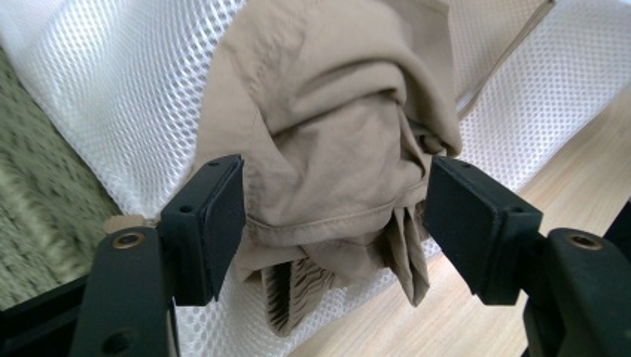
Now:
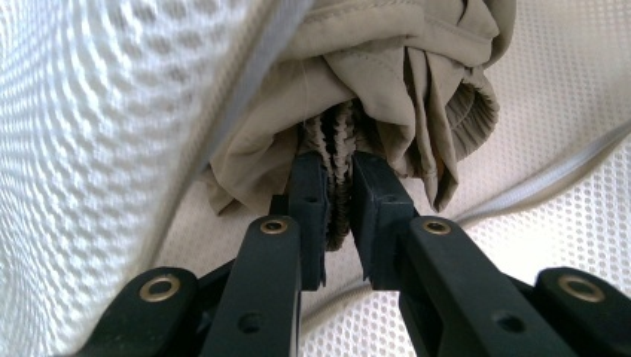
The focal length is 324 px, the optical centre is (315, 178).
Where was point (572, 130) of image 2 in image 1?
[468, 80]
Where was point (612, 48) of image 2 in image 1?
[494, 20]
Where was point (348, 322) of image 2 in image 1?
hidden
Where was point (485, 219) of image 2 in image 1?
hidden
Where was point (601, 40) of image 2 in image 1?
[488, 16]
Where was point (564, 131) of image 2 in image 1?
[463, 81]
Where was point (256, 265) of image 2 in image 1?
on the gripper
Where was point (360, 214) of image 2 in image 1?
on the gripper
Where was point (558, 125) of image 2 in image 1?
[459, 78]
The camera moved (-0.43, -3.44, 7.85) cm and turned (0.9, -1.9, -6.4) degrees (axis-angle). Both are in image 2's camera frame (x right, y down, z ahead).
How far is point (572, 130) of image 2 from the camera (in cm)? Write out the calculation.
Same point in image 1: (468, 80)
Lens distortion: small
With the camera's turn undone = (468, 80) rotated by (-0.9, 1.9, 6.4) degrees = (491, 102)
Disparity in x = 491 - 572 = -81 px
Pixels from centre = 491 - 315 = 176 px
Depth = (focal length * move right - pixels from centre * move ahead) / disparity = (324 * (-0.43) - 176 * 7.85) / (-81) = (-139.32 - 1381.6) / (-81) = -1520.92 / (-81) = 18.8 cm
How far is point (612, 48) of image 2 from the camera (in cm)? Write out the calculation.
Same point in image 1: (494, 20)
Lens distortion: small
With the camera's turn undone = (494, 20) rotated by (-0.9, 1.9, 6.4) degrees = (524, 45)
Disparity in x = 524 - 612 = -88 px
Pixels from centre = 524 - 315 = 209 px
Depth = (focal length * move right - pixels from centre * move ahead) / disparity = (324 * (-0.43) - 209 * 7.85) / (-88) = (-139.32 - 1640.65) / (-88) = -1779.97 / (-88) = 20.2 cm
